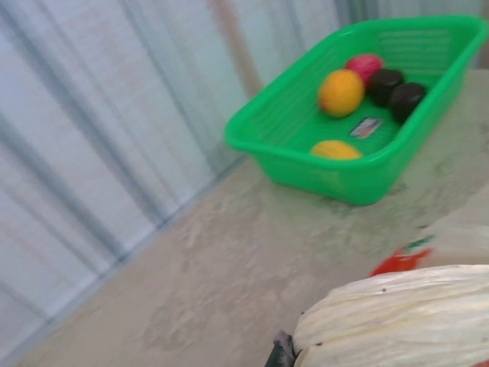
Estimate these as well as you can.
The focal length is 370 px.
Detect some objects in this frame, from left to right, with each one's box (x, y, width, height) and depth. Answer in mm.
1. green plastic basket: [225, 16, 264, 188]; 590 mm
2. yellow fruit: [311, 140, 51, 20]; 476 mm
3. yellow fruit: [319, 69, 45, 48]; 579 mm
4. pink fruit: [345, 54, 38, 30]; 609 mm
5. black avocado: [367, 68, 38, 40]; 577 mm
6. black avocado: [390, 82, 37, 43]; 520 mm

